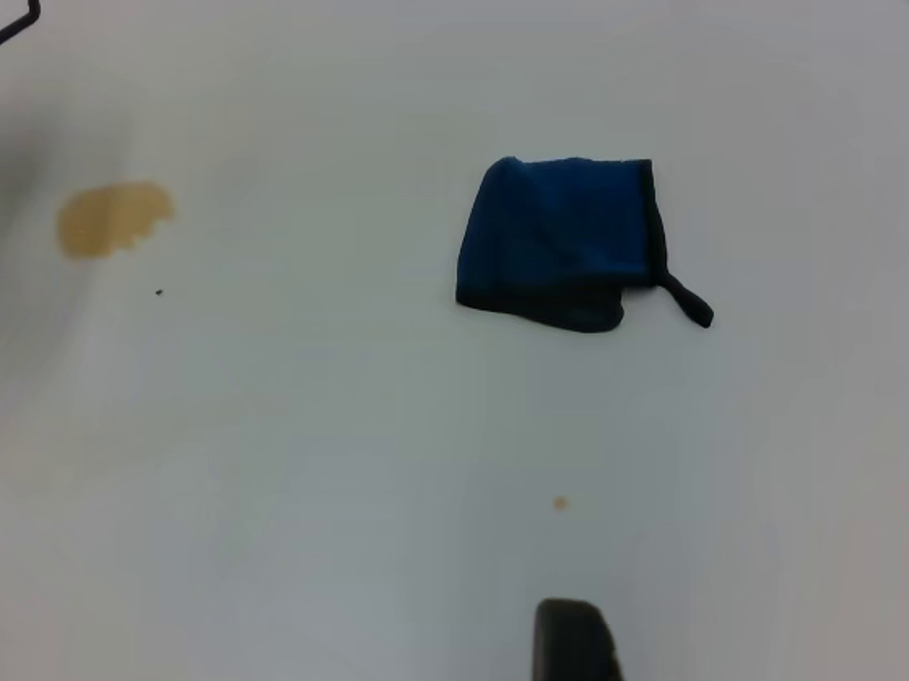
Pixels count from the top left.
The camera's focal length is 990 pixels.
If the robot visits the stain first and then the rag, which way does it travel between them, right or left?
right

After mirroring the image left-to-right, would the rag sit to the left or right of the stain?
left

